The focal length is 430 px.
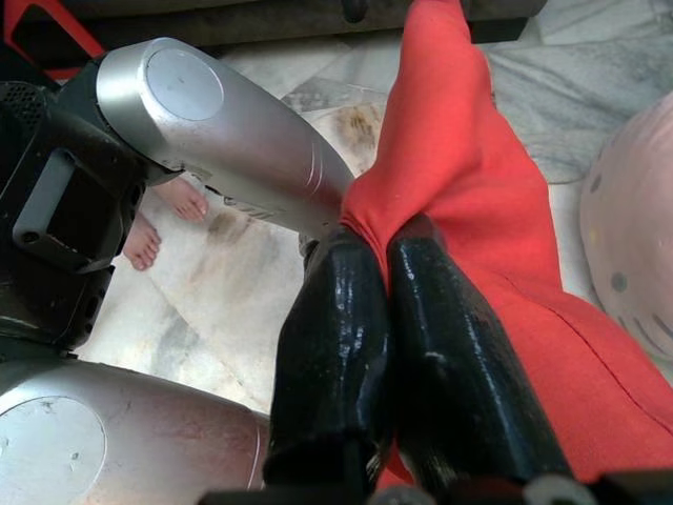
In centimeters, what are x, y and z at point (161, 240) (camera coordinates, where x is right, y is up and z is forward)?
(-42.6, 1.5, 102.7)

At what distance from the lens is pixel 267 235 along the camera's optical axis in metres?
0.97

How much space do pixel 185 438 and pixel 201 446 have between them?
11mm

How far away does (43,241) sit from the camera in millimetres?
204

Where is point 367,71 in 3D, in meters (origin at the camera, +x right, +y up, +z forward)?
(0.076, 0.451, 1.095)

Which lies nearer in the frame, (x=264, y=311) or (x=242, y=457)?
(x=242, y=457)

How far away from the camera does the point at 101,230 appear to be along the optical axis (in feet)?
0.79

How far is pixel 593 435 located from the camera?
0.247 ft

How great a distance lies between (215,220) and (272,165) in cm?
72.5

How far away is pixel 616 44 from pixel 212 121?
109.8cm

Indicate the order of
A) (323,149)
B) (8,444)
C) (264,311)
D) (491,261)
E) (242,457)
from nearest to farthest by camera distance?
(491,261)
(8,444)
(242,457)
(323,149)
(264,311)

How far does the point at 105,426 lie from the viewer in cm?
20.2

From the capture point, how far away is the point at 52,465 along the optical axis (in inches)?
7.26

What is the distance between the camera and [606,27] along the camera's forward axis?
1031 millimetres

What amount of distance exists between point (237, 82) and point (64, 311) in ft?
0.63

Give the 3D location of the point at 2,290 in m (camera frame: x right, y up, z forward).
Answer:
(-0.152, -0.020, 0.192)

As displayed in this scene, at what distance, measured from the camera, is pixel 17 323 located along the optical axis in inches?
7.88

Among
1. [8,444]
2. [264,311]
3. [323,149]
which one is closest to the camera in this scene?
[8,444]

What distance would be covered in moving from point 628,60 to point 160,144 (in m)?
1.10

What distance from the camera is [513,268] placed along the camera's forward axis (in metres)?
0.12

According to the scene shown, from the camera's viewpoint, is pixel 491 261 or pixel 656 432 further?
pixel 491 261

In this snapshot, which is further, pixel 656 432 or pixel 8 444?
pixel 8 444

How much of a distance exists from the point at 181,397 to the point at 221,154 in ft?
0.53
